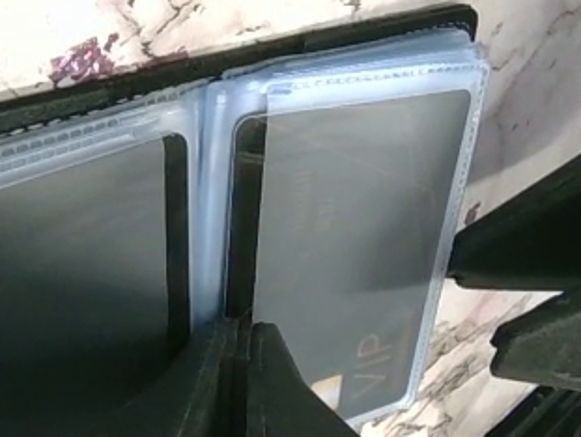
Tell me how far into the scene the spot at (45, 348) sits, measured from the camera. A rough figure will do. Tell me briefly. 4 inches, roughly.
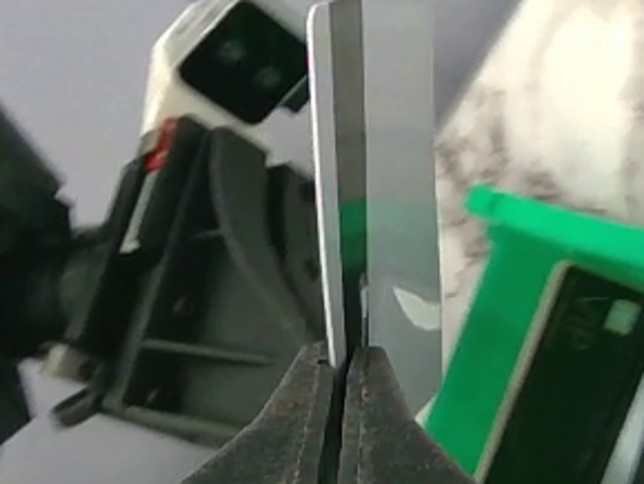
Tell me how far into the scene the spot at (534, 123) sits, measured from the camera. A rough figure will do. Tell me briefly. 16 inches, roughly.
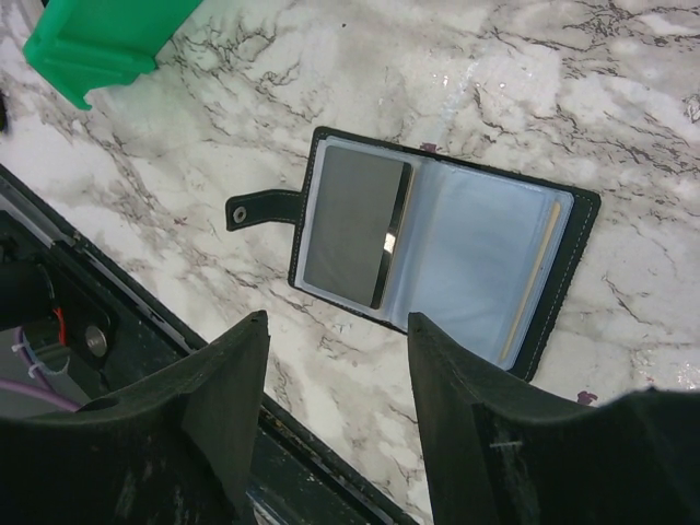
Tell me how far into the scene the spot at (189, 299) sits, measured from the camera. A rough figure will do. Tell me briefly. 13 inches, roughly.
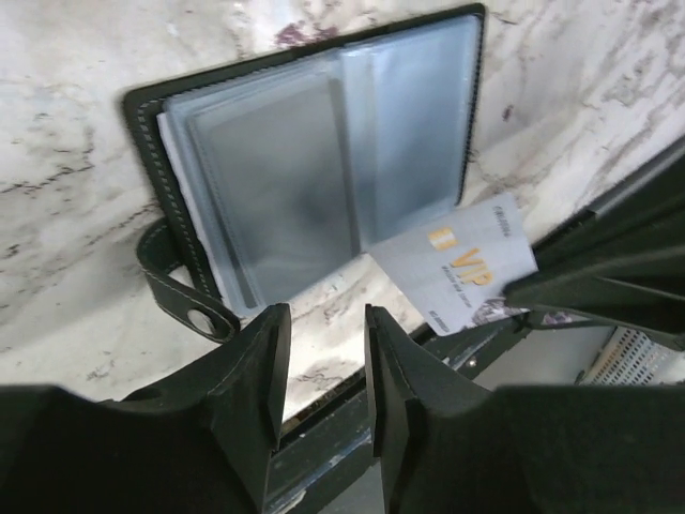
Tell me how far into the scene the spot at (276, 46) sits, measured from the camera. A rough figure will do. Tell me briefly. 6 inches, roughly.
